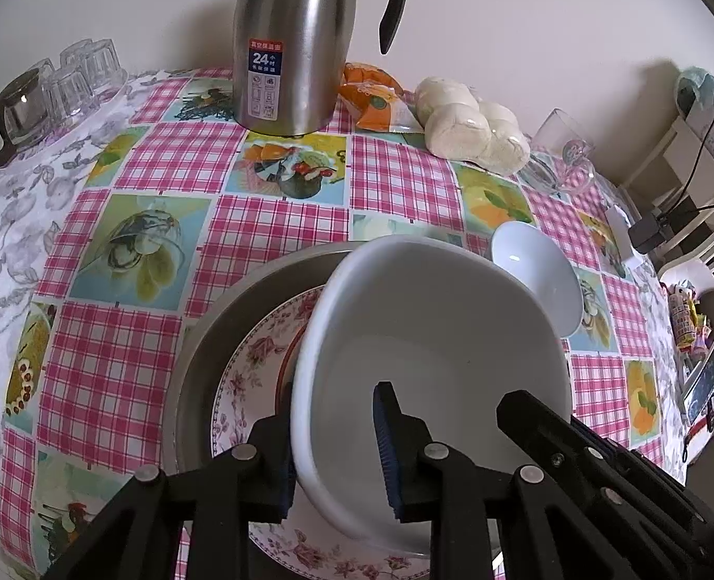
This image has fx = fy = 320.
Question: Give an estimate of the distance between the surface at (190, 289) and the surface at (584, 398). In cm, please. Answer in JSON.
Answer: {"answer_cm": 39.8}

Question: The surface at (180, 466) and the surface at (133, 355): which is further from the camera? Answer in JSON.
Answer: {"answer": "surface at (133, 355)"}

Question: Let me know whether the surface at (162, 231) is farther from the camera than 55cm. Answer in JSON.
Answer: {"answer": false}

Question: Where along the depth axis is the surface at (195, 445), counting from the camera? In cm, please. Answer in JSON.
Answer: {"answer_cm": 13.2}

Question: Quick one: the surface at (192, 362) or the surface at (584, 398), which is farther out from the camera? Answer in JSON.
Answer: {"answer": "surface at (584, 398)"}

